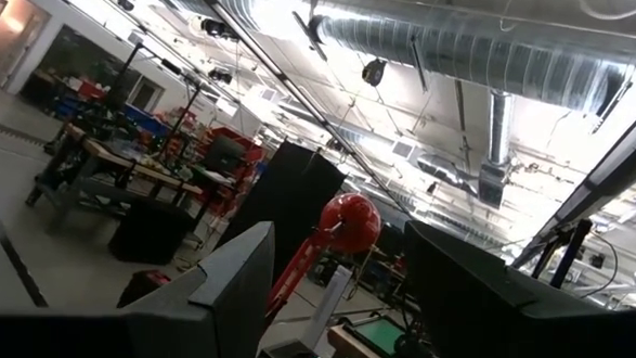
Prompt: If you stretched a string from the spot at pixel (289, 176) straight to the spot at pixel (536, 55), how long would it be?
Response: approx. 229 cm

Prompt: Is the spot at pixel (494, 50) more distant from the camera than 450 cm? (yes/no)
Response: no

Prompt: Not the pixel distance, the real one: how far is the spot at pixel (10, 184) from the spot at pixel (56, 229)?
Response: approx. 90 cm

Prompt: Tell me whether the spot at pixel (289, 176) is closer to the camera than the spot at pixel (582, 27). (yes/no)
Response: no

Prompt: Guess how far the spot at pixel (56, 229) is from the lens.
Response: approx. 313 cm

